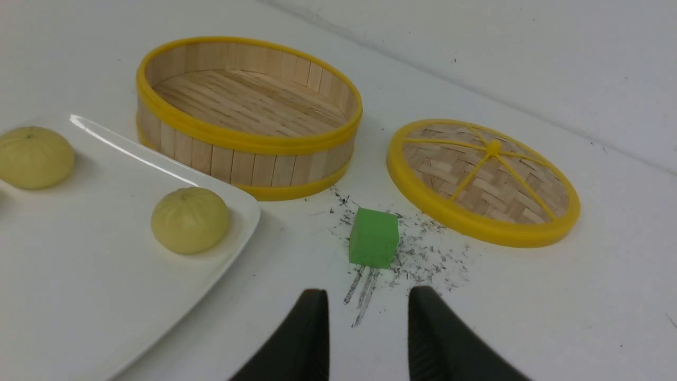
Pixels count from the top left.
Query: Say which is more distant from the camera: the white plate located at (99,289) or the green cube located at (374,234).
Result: The green cube.
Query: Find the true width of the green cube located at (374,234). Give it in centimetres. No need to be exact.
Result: About 4 centimetres.
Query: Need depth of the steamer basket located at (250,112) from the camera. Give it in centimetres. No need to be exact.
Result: About 51 centimetres.
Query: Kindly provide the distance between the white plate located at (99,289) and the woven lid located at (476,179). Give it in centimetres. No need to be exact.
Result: About 36 centimetres.
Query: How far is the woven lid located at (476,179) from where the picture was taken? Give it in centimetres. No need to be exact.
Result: About 50 centimetres.
